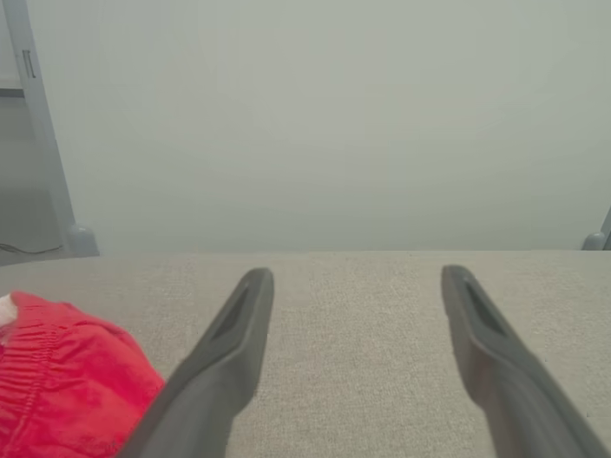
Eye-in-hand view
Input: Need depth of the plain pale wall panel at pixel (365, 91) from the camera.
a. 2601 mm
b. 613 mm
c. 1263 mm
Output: b. 613 mm
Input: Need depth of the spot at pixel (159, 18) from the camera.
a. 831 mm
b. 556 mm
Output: b. 556 mm
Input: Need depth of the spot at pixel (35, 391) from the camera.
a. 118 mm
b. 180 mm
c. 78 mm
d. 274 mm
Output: b. 180 mm
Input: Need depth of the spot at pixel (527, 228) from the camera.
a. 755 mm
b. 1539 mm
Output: a. 755 mm
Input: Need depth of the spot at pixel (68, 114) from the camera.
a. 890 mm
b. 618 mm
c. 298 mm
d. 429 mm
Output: b. 618 mm
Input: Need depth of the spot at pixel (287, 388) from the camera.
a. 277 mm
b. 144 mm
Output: a. 277 mm
